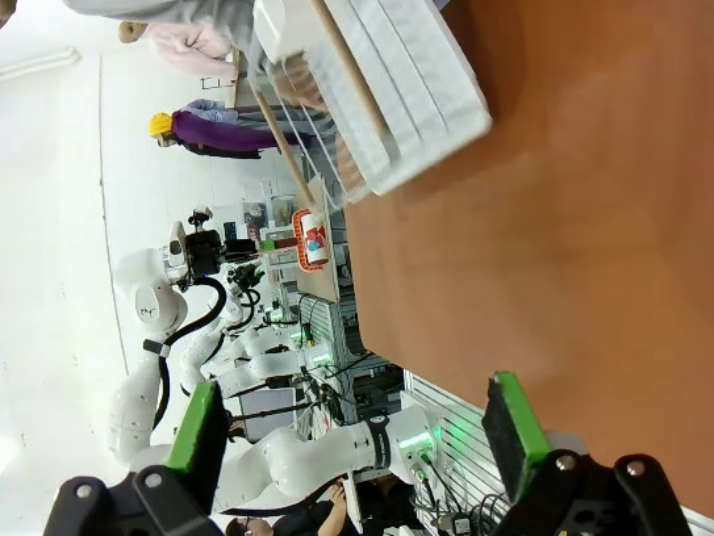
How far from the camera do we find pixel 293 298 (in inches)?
134.12

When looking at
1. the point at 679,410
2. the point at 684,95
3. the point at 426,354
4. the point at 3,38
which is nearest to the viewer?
the point at 684,95

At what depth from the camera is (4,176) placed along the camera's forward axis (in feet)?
9.308

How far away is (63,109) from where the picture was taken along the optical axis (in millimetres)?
2978

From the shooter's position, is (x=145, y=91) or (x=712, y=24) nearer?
(x=712, y=24)

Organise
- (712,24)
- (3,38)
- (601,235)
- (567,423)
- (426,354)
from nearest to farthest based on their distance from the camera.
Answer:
(712,24)
(601,235)
(567,423)
(426,354)
(3,38)

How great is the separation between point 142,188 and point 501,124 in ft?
10.145

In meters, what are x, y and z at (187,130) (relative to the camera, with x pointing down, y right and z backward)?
(-0.845, -1.041, -2.719)

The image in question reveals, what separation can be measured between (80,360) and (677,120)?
139.41 inches

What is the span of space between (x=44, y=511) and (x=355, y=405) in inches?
110.17

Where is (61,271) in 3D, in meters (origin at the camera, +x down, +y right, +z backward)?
(0.017, -2.108, -2.943)

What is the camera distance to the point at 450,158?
28.97 inches

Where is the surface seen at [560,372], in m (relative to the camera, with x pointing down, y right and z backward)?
(0.123, 0.241, -0.519)

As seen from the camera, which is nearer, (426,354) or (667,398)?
(667,398)

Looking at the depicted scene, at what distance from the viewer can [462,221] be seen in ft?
2.386

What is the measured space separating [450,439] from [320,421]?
1682 millimetres

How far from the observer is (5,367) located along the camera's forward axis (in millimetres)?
2788

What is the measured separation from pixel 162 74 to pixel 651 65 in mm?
3572

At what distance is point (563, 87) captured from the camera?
451 millimetres

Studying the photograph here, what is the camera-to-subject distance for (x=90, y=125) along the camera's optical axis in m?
3.034

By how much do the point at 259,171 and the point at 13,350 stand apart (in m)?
2.287

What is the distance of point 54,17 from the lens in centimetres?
259.3

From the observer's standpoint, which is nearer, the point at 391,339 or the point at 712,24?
the point at 712,24
